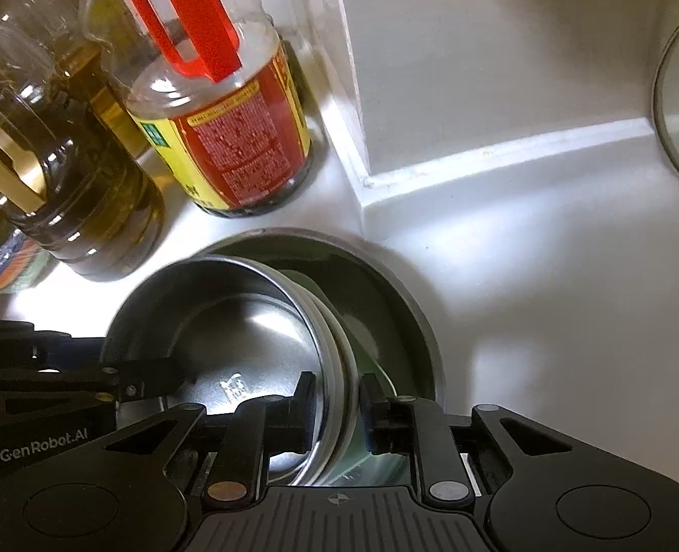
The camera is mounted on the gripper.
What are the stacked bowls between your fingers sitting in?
They are sitting in a larger, wider metal bowl.
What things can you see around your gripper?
Metal bowls, bottles and a pale surface
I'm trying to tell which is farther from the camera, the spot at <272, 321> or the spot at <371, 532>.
spot at <272, 321>
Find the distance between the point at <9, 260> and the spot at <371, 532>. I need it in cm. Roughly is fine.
38
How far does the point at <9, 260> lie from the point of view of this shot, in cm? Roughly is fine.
26
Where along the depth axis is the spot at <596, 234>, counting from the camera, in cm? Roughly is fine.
24
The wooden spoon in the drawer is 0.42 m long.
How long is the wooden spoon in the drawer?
0.42 m
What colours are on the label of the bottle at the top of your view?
The label is red and yellow, with a small patch of green.
